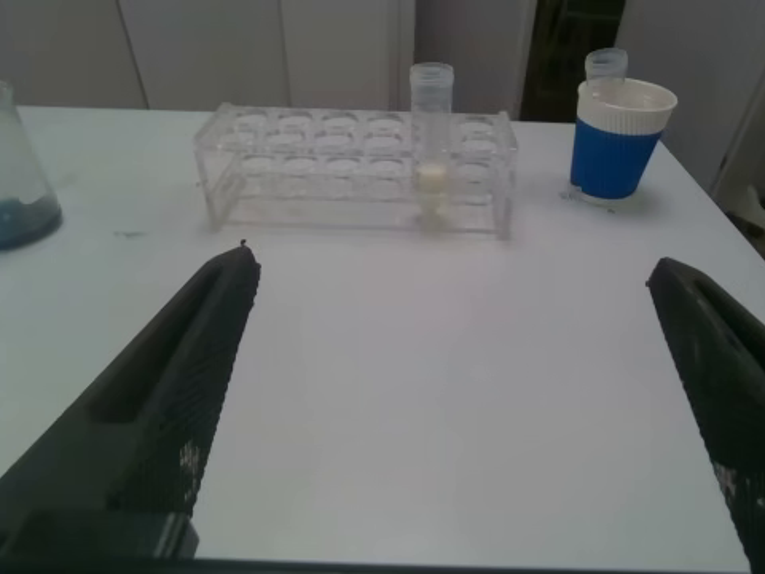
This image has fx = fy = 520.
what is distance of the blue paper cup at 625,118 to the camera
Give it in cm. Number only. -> 39.8
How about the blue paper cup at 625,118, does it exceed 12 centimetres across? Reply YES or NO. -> NO.
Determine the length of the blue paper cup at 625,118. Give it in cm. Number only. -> 9.8
